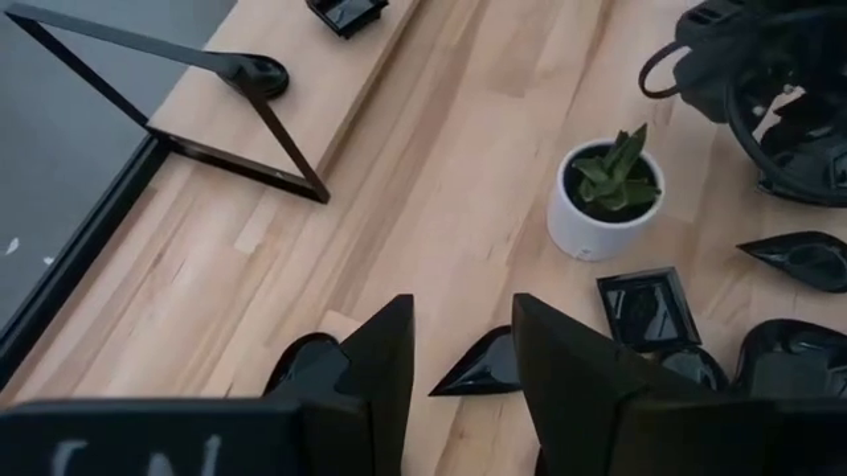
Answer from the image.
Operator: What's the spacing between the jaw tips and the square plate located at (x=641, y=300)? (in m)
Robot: Approximately 0.283 m
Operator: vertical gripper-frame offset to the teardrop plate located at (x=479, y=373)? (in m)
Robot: Down by 0.150 m
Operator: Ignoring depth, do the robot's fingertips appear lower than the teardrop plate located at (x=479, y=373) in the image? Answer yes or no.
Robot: No
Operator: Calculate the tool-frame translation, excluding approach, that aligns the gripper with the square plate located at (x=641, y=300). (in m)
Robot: Right by 0.160 m and down by 0.105 m
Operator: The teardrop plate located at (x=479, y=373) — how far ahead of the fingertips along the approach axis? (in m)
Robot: Approximately 0.176 m
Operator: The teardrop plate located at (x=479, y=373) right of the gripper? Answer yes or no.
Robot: Yes
